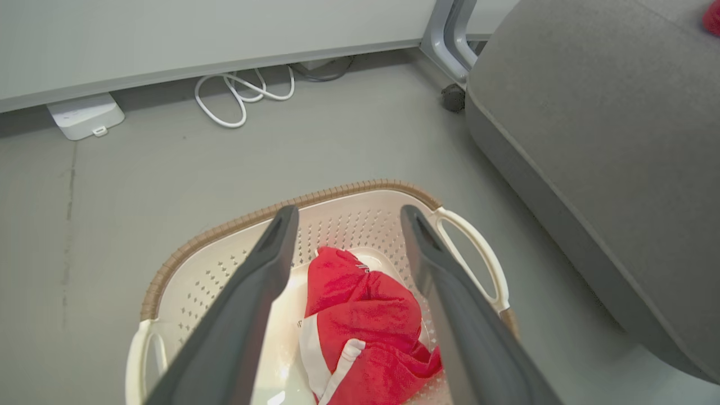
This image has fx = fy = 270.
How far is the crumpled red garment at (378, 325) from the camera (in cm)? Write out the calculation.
True size ≈ 13.9 cm
Edge pixels: (301, 325), (422, 325)
Size in pixels = 422 − 301 = 121 px
Depth = focal length × true size ÷ size in pixels = 270 × 13.9 ÷ 121 = 31.0 cm
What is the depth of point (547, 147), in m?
0.387
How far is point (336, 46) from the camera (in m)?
0.561
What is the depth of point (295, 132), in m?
0.528
